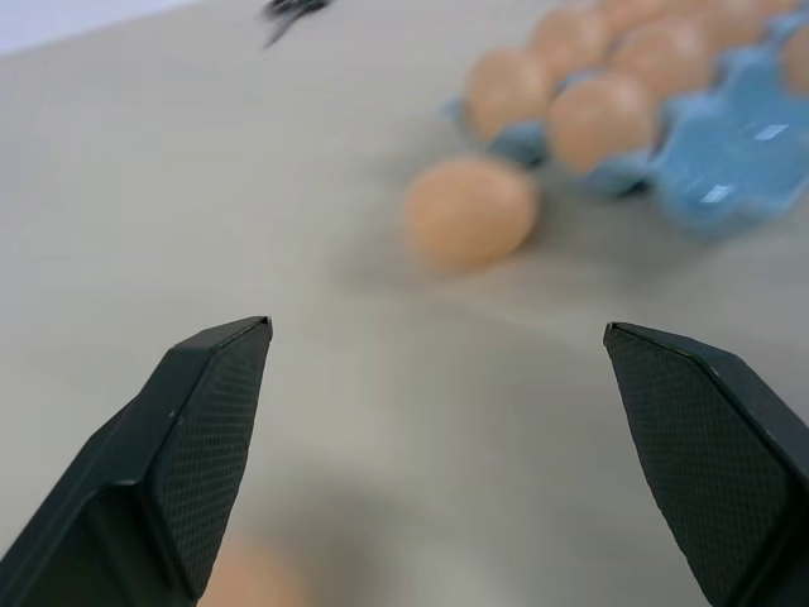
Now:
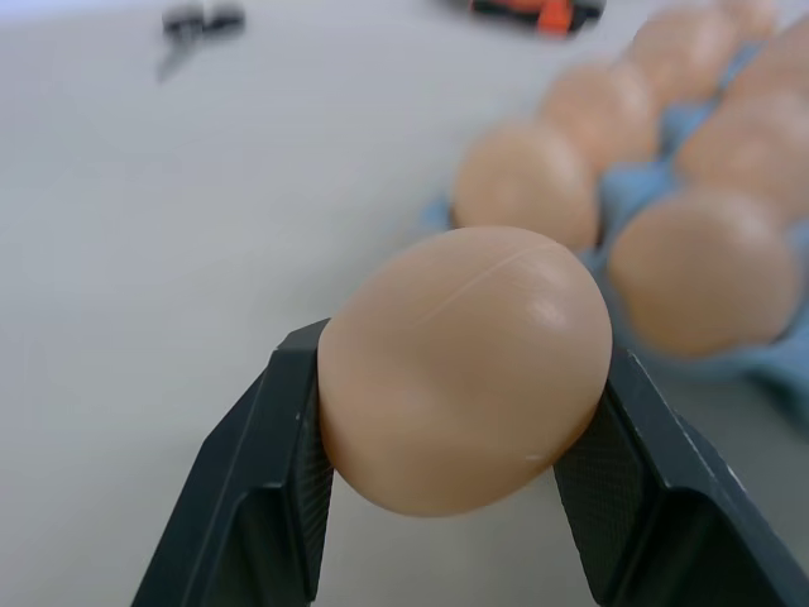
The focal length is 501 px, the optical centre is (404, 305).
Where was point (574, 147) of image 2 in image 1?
[553, 71]
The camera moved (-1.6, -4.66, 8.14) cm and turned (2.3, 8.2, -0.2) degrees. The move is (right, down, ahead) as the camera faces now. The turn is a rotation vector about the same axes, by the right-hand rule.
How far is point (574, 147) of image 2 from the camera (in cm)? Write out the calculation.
In image 1: (553, 71)
Lens distortion: small
With the camera's turn undone = (553, 71) rotated by (-2.3, -8.2, 0.2) degrees = (477, 102)
Shift in x = 477 - 574 = -97 px
Pixels from centre = 477 - 404 = 73 px
Depth = (focal length · move right - pixels from centre · move ahead) / shift = (501 · (-1.6) - 73 · 8.14) / (-97) = (-801.6 - 594.22) / (-97) = -1395.82 / (-97) = 14.4 cm
